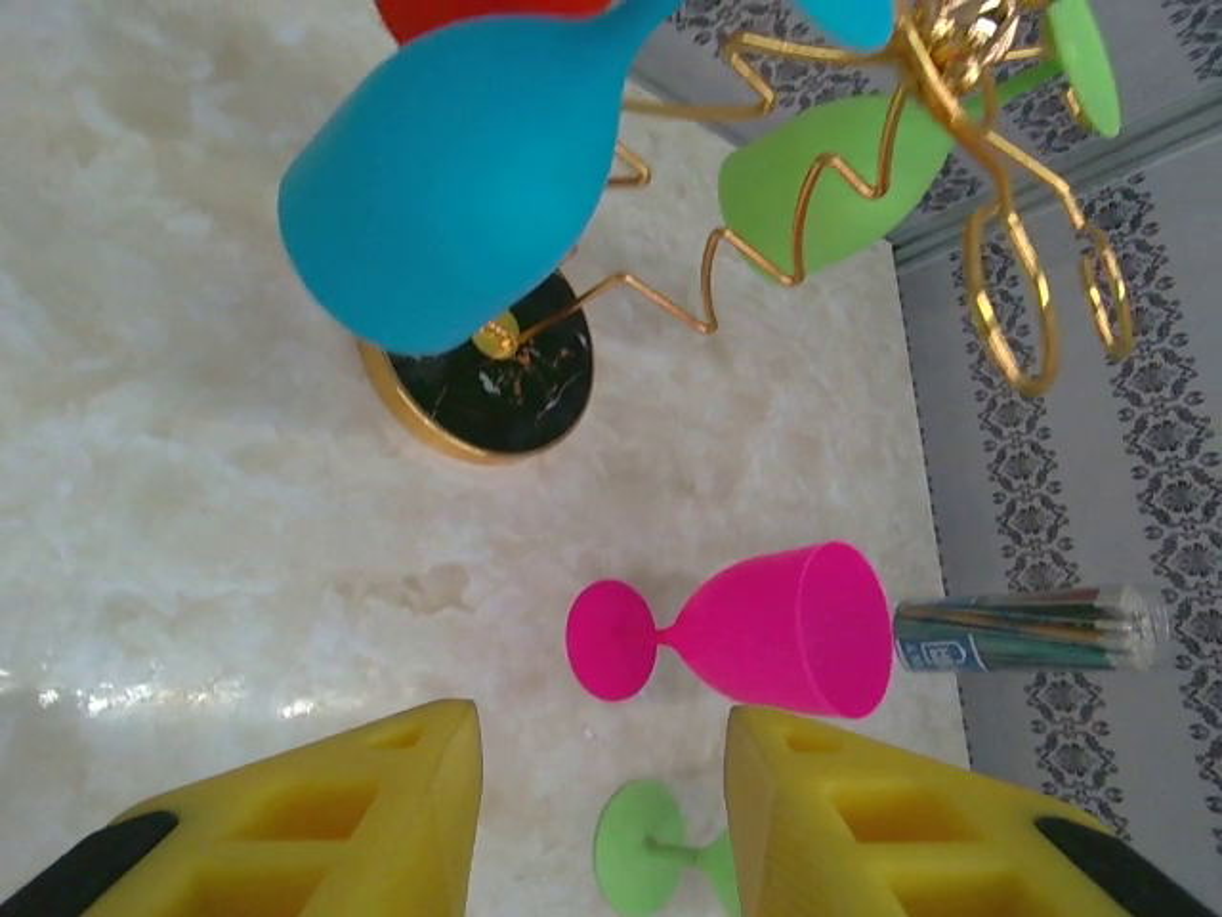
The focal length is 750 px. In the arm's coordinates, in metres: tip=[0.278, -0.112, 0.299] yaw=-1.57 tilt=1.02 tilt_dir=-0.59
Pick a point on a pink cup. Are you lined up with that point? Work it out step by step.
Pink cup: pixel (787, 631)
Spot straight below the gripper: (117, 725)
Error right in the picture ≈ 0.220 m
Error up in the picture ≈ 0.042 m
Picture right, in the arm's axes = (cos(yaw), sin(yaw)) = (cos(-1.57), sin(-1.57)) = (0.001, -1.000)
Picture up, in the arm's axes = (-sin(yaw), cos(yaw)) = (1.000, 0.001)
Move = error right × picture right + error up × picture up = 0.220 × (0.001, -1.000) + 0.042 × (1.000, 0.001) = (0.042, -0.220) m
Target = tip + move = (0.278, -0.112) + (0.042, -0.220) = (0.320, -0.332) m
Distance to move = √(0.042² + (-0.220)²) = 0.224 m
Lined up (within 0.02 m)? 0.224 ≥ 0.02, so no
